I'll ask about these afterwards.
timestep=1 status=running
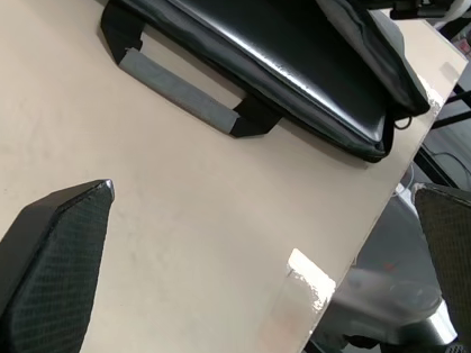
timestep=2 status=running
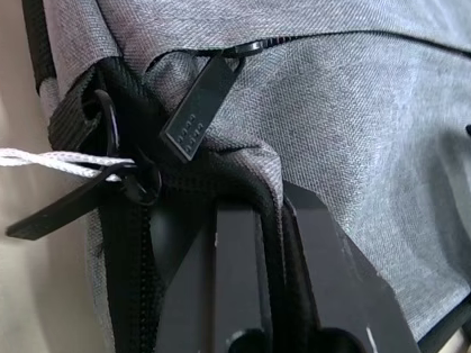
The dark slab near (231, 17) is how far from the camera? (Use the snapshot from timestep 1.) Around 36.2 cm.
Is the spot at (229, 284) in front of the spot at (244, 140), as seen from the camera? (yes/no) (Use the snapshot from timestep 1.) yes
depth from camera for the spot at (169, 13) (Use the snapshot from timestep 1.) About 34.3 cm from the camera.
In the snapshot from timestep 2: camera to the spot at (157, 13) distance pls About 9.4 cm.
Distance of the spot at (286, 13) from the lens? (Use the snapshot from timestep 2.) That's 11.7 cm.
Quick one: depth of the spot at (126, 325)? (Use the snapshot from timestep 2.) Close to 9.3 cm.
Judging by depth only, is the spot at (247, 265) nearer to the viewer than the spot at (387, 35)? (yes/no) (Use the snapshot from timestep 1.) yes
